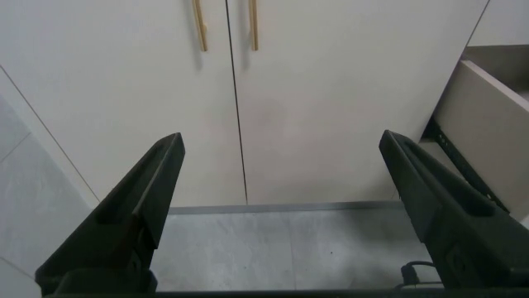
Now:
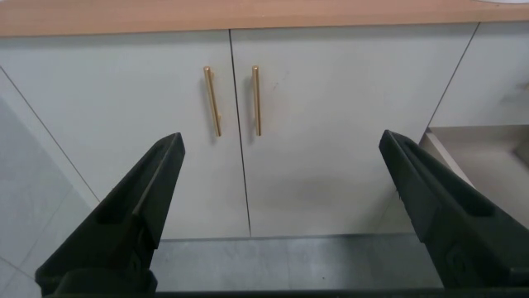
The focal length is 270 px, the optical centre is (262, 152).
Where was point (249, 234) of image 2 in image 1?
[245, 202]
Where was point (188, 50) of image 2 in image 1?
out of view
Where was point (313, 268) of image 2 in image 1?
[319, 242]
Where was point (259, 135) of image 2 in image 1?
[255, 50]
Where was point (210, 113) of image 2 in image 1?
[193, 21]
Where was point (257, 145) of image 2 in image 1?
[253, 68]
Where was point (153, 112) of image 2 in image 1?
[121, 17]
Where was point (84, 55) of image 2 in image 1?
out of view
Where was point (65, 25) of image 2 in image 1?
out of view
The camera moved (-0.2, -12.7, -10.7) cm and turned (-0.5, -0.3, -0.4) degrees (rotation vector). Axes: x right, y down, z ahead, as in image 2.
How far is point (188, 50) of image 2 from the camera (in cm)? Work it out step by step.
Match in image 1: out of view, so can't triangulate
Depth ≈ 41.8 cm
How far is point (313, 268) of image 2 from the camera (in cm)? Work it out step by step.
Match in image 1: (319, 242)
Lens distortion: small
With the camera's turn undone = (319, 242) rotated by (0.5, 0.3, 0.4) degrees = (320, 240)
Parallax in y = 240 − 268 = -28 px
Pixels from centre = 240 − 152 = 88 px
Depth = (focal length × move down − pixels from centre × move ahead) ÷ parallax = (270 × (-12.7) − 88 × (-10.7)) ÷ (-28) = (-3429 − (-941.6)) ÷ (-28) = -2487.4 ÷ (-28) = 88.8 cm
